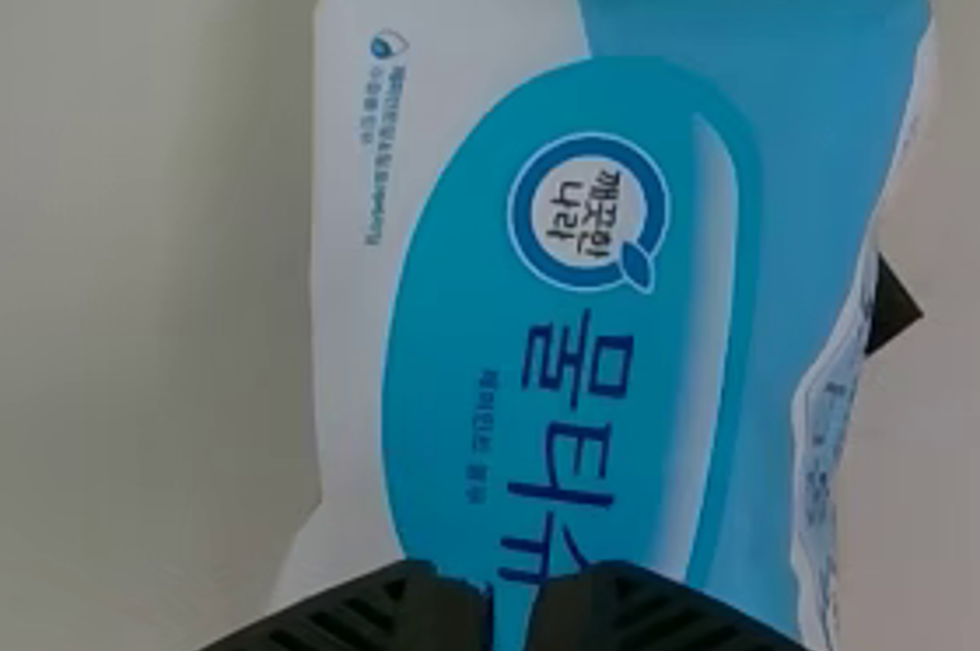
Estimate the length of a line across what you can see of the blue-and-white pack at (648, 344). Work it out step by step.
True size ≈ 7.1 cm
Endpoints: (311, 321), (860, 360)
Size in the image = √((860 - 311)² + (360 - 321)²) = 550 px
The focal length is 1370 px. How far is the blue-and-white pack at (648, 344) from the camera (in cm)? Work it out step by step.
Distance = focal length × true size / size in the image = 1370 × 7.1 / 550 = 17.7 cm
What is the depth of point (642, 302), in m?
0.17
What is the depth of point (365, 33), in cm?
17.9
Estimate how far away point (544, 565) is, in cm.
17.0
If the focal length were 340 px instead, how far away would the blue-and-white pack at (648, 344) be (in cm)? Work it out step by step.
Distance = focal length × true size / size in the image = 340 × 7.1 / 550 = 4.4 cm
